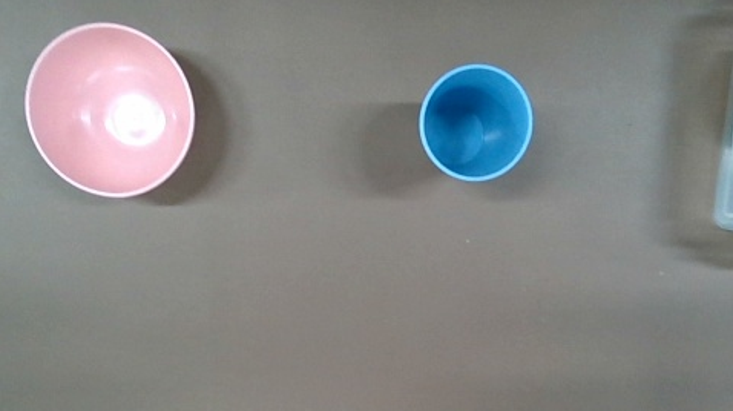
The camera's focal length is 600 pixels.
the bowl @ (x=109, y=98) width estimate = 136 millimetres
